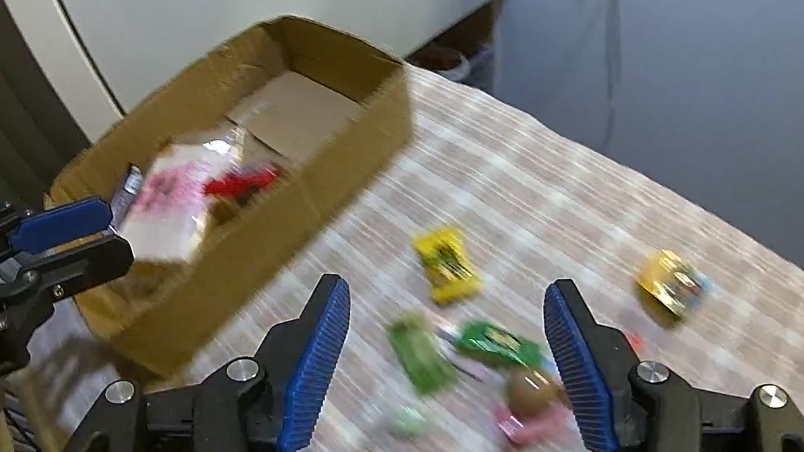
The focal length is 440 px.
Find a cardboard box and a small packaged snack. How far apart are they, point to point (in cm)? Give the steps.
Cardboard box: pixel (363, 120), depth ≈ 25.4 cm
Small packaged snack: pixel (441, 254), depth ≈ 25.1 cm
Offset across the image ≈ 9.2 cm
Depth offset = 25.4 − 25.1 = 0.3 cm
Straight-line distance = √(offset across the image² + depth offset²) = √(9.2² + 0.3²) = 9.2 cm
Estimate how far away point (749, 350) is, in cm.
19.7
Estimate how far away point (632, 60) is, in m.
0.643
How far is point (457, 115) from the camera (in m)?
0.331
